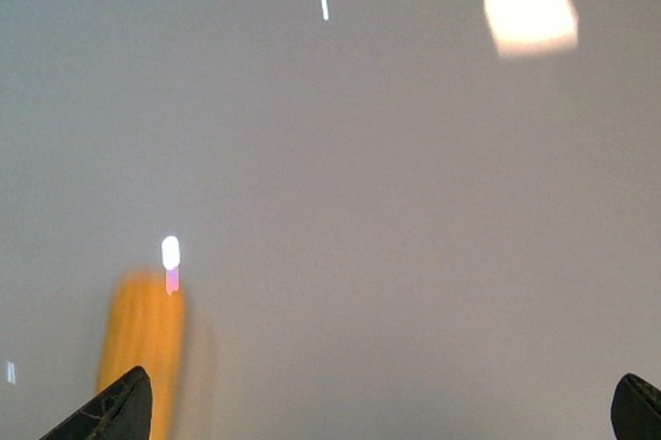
distance from fingertips to the corn @ (x=142, y=343)?
about 24.4 centimetres
